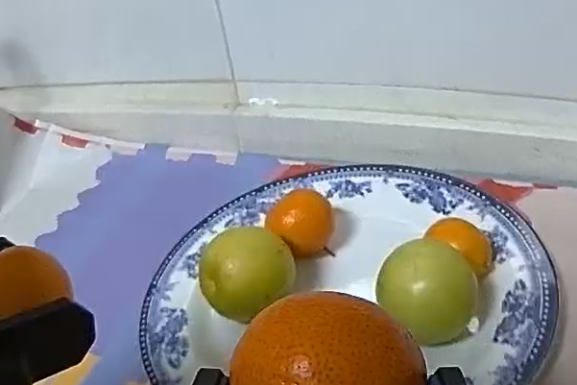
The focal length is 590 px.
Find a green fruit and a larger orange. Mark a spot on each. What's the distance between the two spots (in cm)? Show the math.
Green fruit: pixel (428, 289), depth ≈ 26.1 cm
Larger orange: pixel (327, 379), depth ≈ 10.4 cm
Offset across the image ≈ 4.5 cm
Depth offset = 26.1 − 10.4 = 15.7 cm
Total distance = √(offset across the image² + depth offset²) = √(4.5² + 15.7²) = 16.3 cm
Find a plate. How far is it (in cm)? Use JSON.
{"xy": [386, 206], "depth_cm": 36.4}
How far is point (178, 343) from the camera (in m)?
0.29
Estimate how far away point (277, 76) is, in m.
0.40
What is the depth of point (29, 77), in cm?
48.4
